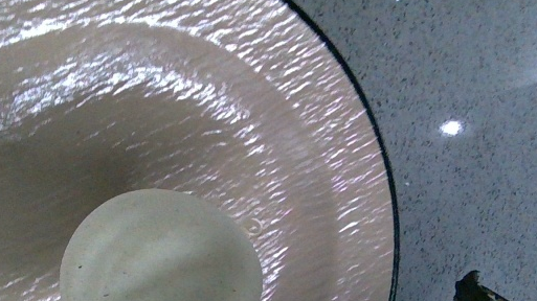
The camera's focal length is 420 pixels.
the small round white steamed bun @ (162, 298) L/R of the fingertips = left
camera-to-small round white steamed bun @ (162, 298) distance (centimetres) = 7.5
